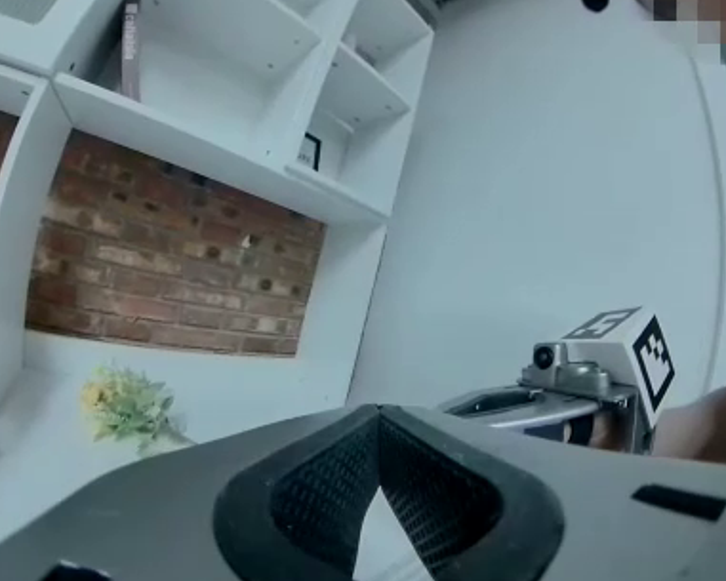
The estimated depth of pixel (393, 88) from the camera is 24 in.
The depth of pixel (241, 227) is 29 in.
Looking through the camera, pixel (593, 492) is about 2 in away.
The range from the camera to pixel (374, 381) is 41 in.
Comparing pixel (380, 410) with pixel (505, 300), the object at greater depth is pixel (505, 300).
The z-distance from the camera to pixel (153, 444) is 15 in.
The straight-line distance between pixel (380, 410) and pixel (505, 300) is 30 in.
